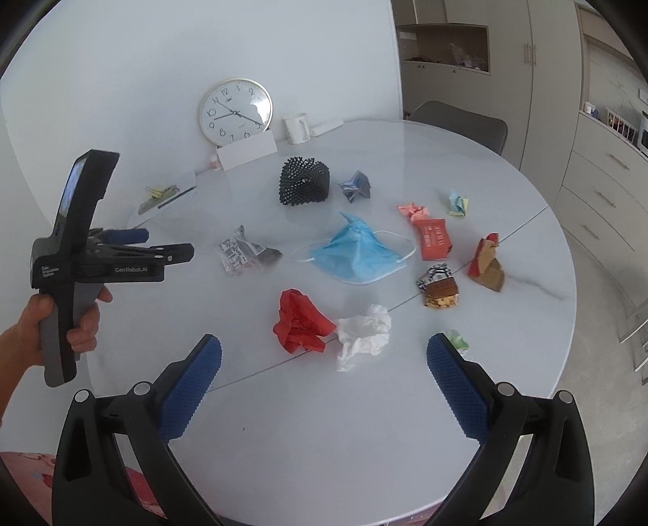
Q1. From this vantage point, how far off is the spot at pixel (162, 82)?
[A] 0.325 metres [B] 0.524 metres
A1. B

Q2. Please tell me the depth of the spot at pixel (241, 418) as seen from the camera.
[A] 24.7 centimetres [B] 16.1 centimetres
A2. A

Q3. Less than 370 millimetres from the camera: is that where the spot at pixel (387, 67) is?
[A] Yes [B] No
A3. B

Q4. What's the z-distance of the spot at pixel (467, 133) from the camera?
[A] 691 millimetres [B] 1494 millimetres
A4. A

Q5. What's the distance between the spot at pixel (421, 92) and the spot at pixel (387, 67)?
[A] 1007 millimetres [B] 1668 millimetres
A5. B

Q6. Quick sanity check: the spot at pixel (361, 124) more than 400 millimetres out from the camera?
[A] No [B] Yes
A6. B

